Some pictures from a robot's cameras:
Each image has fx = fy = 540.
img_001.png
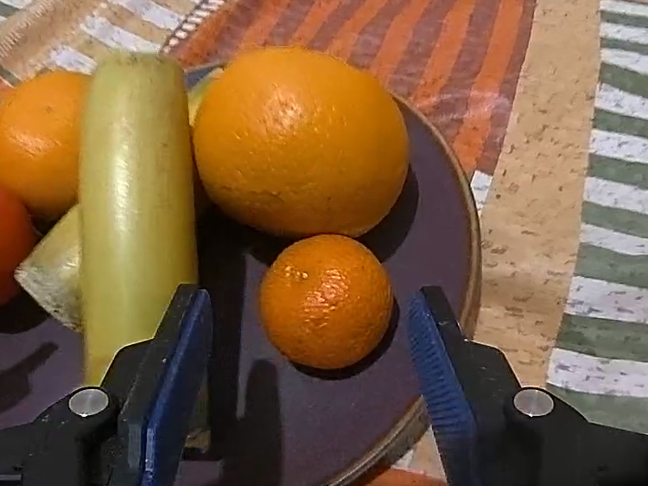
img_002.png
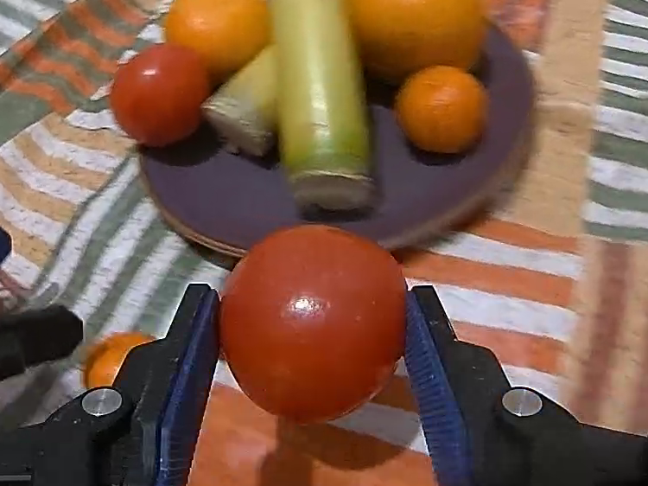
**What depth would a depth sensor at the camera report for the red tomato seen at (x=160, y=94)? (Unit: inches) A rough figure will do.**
9 inches, roughly.

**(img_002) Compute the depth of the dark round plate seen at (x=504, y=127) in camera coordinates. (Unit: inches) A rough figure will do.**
Roughly 8 inches from the viewpoint.

